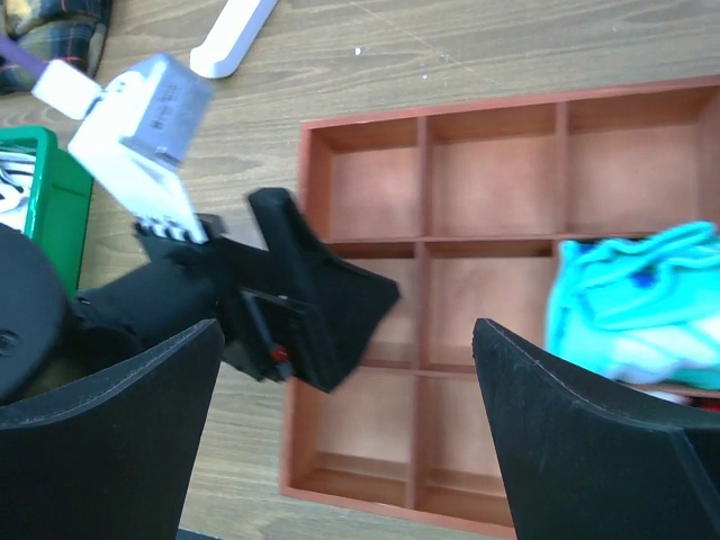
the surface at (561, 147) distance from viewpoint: 0.282 m
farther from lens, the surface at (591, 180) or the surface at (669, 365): the surface at (591, 180)
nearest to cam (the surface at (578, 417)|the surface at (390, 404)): the surface at (578, 417)
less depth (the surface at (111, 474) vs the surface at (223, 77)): the surface at (111, 474)
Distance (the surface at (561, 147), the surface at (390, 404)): 0.210 m
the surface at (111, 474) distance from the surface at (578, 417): 0.089 m
